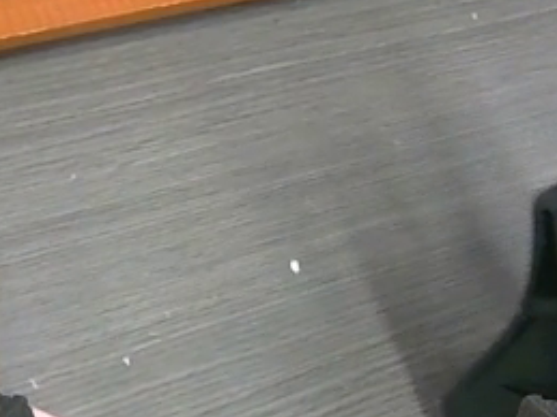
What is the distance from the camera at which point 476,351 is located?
356mm

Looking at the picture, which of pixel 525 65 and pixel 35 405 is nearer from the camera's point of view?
pixel 35 405

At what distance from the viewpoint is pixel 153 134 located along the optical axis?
0.36 m

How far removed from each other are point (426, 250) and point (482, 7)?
14.2 centimetres

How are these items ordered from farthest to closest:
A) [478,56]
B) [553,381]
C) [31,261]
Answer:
[478,56] → [31,261] → [553,381]

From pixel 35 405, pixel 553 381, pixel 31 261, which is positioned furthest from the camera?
pixel 31 261

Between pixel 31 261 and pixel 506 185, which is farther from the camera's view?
pixel 506 185

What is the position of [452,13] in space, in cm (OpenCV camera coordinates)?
(8.6, -9.5, 43.1)

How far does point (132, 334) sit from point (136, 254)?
1.28 inches

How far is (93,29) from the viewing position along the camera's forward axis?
1.150ft

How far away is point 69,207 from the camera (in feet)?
1.09

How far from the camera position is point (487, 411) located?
0.988 ft

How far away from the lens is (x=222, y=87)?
0.38 m

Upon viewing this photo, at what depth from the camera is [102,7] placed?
0.35m

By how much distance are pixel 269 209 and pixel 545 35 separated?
0.19 meters

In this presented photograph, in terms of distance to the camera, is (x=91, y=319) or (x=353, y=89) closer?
(x=91, y=319)

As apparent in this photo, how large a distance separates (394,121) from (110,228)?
141 mm

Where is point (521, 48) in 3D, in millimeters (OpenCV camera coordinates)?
(122, -79, 434)

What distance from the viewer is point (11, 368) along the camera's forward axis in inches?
11.87

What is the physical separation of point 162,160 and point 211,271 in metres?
0.05

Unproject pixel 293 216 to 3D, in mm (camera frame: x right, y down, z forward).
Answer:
(6, 4, 359)

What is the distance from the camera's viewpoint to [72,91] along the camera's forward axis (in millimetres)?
355

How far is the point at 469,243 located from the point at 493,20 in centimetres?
12.7
